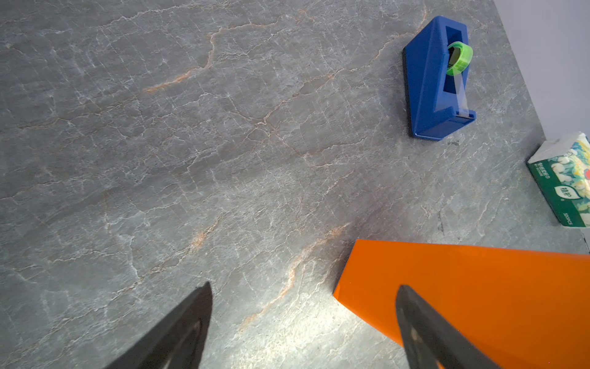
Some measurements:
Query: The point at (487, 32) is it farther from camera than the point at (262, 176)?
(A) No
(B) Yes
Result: B
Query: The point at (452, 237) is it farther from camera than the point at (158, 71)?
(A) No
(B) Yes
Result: B
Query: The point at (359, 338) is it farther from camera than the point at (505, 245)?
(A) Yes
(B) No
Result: B
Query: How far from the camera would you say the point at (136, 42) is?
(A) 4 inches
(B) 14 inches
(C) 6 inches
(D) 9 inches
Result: D
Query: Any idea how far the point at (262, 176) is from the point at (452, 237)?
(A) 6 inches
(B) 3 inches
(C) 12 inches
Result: C
